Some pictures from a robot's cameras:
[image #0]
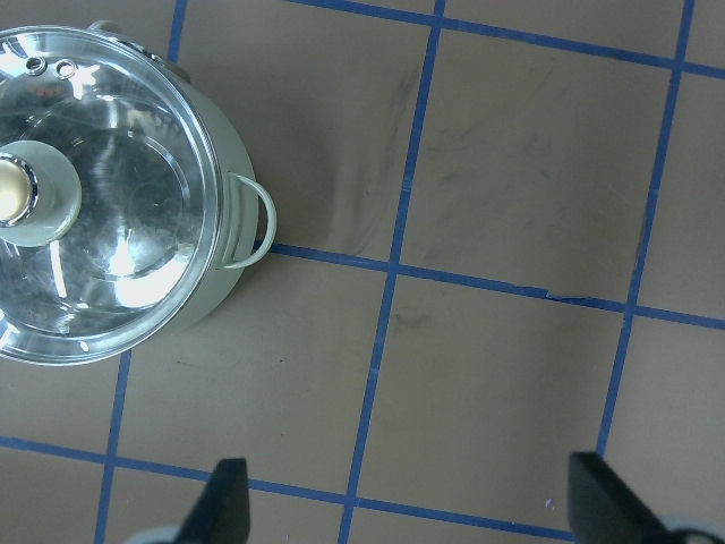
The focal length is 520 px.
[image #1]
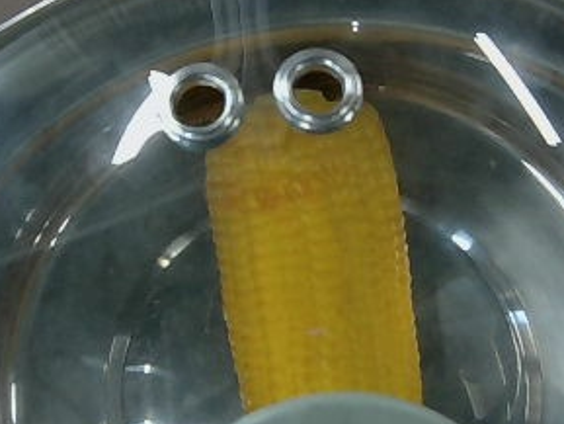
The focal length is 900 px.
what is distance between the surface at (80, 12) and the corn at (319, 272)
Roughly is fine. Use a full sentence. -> From the surface at (80, 12) to the corn at (319, 272) it is 83 mm.
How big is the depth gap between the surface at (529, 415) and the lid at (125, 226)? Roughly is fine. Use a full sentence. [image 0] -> The distance from the camera to the surface at (529, 415) exceeds that to the lid at (125, 226) by 135 mm.
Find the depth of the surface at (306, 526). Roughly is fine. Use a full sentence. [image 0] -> The camera is separated from the surface at (306, 526) by 526 mm.
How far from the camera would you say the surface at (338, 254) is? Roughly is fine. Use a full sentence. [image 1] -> The camera sees the surface at (338, 254) at a depth of 223 mm.
